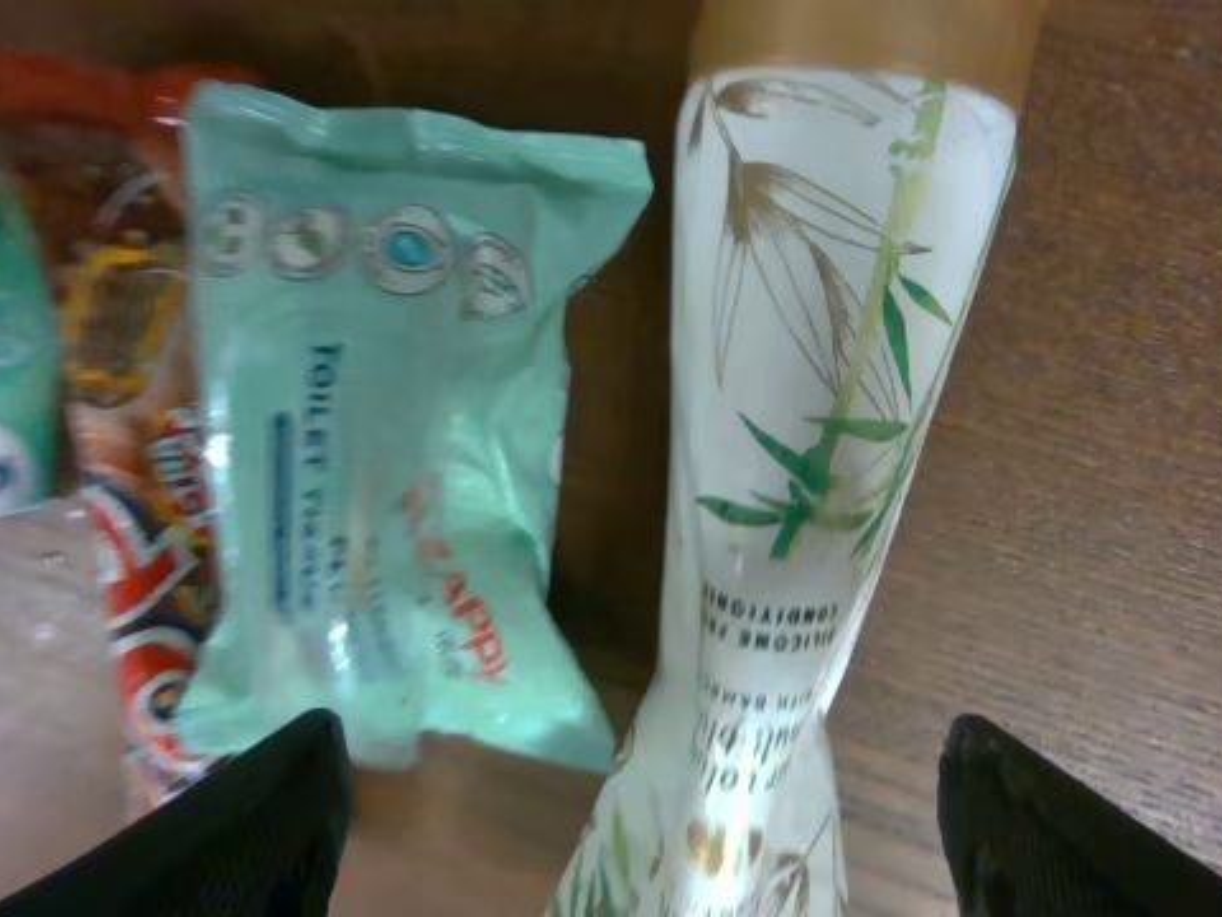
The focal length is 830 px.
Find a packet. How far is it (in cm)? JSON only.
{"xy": [411, 227], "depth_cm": 12.7}
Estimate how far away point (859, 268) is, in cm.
10.0
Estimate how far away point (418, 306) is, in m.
0.128
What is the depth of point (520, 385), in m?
0.139
